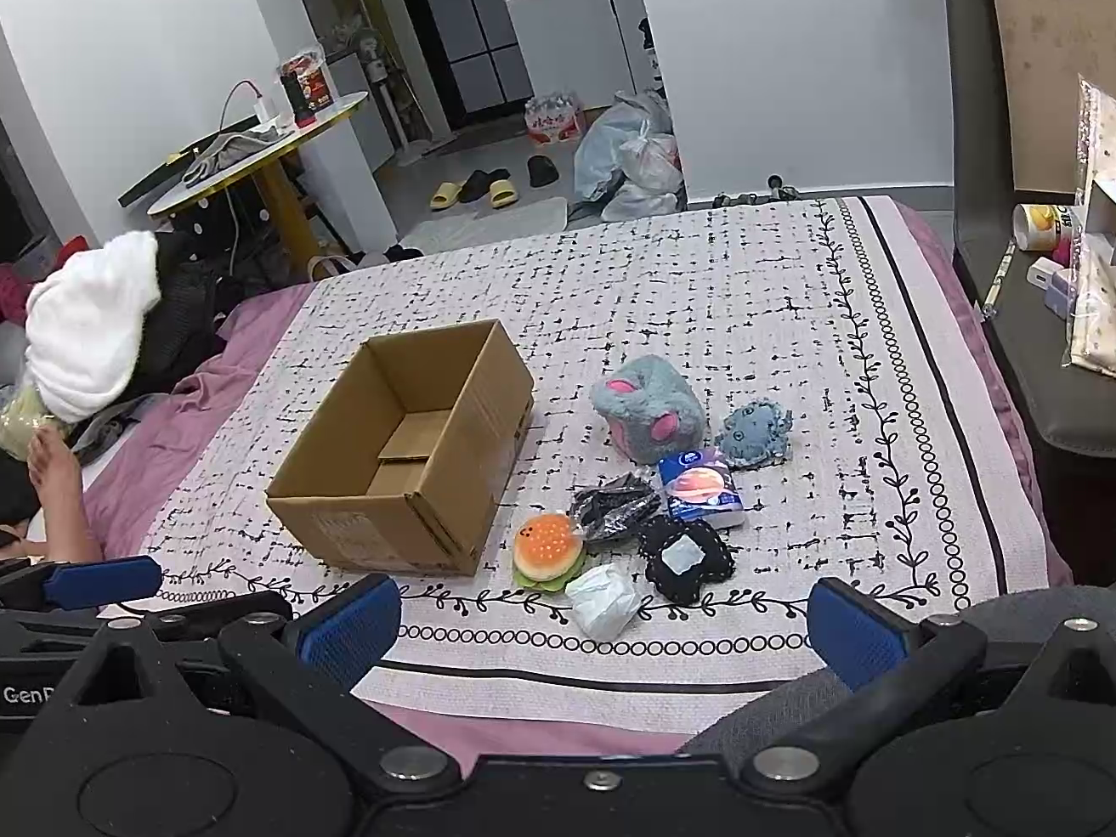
(1) Give the 3D distance separating the fluffy light-blue plush toy at pixel (651, 410) and the white patterned bedspread at pixel (812, 306).
A. 25.5 cm
B. 12.4 cm
C. 52.3 cm
Solution: A
(2) Can the hand, opened 14 cm, get around the fluffy light-blue plush toy at pixel (651, 410)?
A. No
B. Yes
Solution: B
(3) Depth reading at the fluffy light-blue plush toy at pixel (651, 410)?
A. 49.0 cm
B. 232.1 cm
C. 106.6 cm
Solution: A
(4) Which would the camera see as farther away: the white patterned bedspread at pixel (812, 306) or the cardboard box at pixel (429, 498)?
A. the cardboard box
B. the white patterned bedspread
Solution: B
